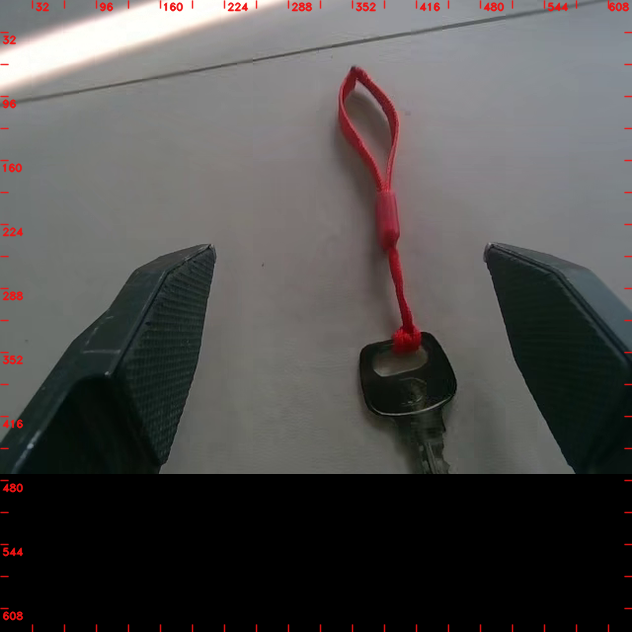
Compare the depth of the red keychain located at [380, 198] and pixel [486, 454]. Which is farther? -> The red keychain located at [380, 198]
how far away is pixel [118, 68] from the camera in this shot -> About 17.9 cm
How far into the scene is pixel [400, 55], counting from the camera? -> About 17.1 cm
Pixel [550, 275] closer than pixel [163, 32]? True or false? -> True
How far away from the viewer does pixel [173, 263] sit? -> About 8.0 cm
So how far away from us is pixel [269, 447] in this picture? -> About 9.5 cm
